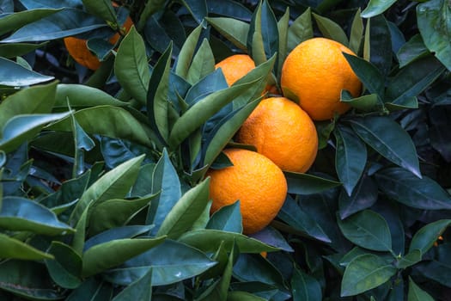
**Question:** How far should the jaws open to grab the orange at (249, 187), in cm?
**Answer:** 7.6 centimeters

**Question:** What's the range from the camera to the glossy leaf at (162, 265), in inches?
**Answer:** The depth is 30.5 inches.

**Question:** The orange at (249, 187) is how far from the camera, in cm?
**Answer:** Roughly 92.0 centimeters from the viewpoint.

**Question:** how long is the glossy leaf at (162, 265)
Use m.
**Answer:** That's around 0.084 meters.

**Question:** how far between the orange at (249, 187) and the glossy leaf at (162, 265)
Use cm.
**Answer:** ~17.2 centimeters

